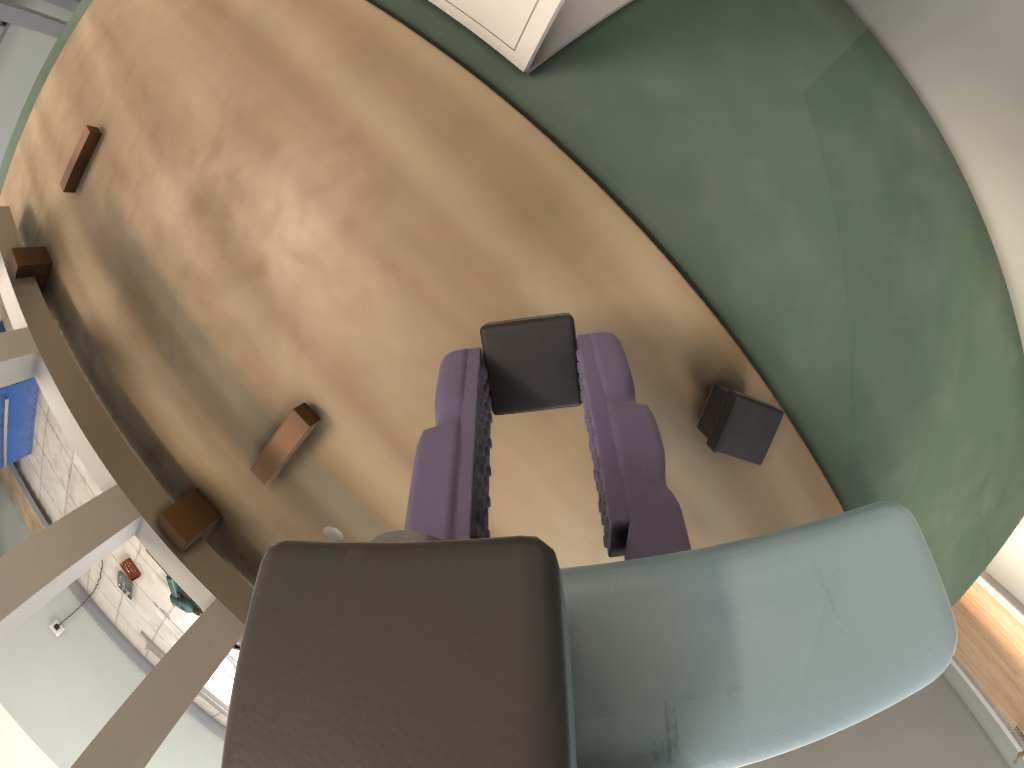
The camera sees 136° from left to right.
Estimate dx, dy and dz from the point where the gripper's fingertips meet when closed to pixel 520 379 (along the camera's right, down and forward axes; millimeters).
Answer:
(9, 3, -5)

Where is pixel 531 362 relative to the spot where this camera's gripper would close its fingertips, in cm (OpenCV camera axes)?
(1.1, -0.1, -0.6)

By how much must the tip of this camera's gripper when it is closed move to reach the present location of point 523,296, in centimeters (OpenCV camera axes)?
(1.1, -3.2, 5.7)

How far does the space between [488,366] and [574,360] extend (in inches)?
0.90

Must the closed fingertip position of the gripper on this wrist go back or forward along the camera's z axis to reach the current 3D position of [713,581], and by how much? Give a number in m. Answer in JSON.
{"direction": "back", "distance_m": 0.071}

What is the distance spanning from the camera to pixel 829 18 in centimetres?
13.4

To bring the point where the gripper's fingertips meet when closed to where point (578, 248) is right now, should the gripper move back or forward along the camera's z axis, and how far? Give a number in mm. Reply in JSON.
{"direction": "forward", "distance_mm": 51}

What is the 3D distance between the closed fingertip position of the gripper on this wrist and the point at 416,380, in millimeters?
78

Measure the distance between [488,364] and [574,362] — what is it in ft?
0.074

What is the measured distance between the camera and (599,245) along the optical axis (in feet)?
0.554

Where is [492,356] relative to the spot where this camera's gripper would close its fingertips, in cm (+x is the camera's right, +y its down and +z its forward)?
(0.1, -0.3, -0.5)

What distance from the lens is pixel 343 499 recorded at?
0.206 m

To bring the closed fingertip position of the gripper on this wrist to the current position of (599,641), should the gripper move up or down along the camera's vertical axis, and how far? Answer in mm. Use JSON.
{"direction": "down", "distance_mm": 36}

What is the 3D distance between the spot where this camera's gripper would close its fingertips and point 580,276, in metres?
0.075

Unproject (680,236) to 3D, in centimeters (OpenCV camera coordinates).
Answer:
(7.6, -6.6, 17.6)

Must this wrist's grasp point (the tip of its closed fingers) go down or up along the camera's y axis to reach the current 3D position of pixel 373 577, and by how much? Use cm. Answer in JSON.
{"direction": "down", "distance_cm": 2.2}

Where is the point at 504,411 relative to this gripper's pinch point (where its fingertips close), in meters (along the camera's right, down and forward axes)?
(0.004, 0.012, -0.002)

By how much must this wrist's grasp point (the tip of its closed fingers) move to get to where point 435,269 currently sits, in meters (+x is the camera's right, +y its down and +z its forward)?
(-0.026, -0.044, 0.057)

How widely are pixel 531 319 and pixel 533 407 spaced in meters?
0.024

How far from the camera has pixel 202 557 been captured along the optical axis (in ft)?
0.642
